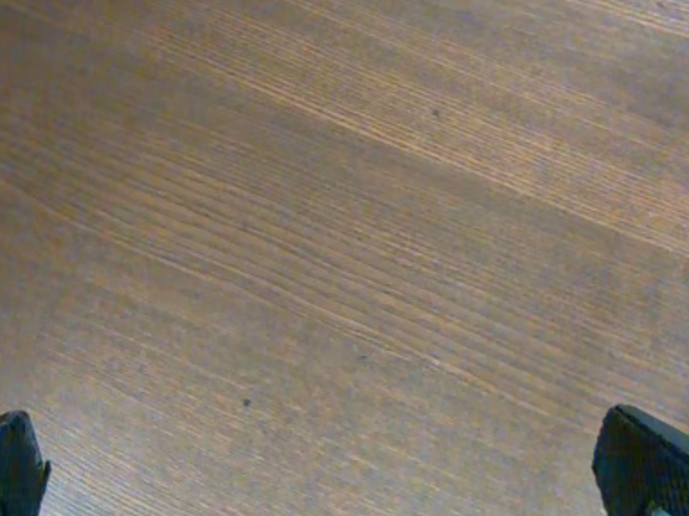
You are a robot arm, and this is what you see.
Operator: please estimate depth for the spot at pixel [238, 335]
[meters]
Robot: 0.310 m
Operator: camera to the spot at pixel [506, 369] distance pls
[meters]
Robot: 0.305 m
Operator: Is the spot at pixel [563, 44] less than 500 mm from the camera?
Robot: Yes
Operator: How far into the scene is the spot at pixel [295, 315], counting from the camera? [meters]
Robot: 0.311 m
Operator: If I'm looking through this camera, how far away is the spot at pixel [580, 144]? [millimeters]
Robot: 320 mm
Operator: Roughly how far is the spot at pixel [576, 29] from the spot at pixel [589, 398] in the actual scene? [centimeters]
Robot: 20.2 cm
